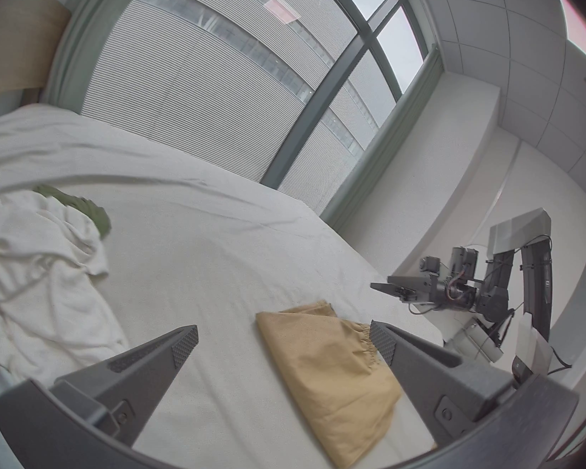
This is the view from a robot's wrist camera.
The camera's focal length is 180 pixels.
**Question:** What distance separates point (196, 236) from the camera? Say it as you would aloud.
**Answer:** Thirty-six centimetres

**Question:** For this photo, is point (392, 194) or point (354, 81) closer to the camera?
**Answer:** Point (354, 81)

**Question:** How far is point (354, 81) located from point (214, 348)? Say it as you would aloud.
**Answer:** One hundred eighty-five centimetres

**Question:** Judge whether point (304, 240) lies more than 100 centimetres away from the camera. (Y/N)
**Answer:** N

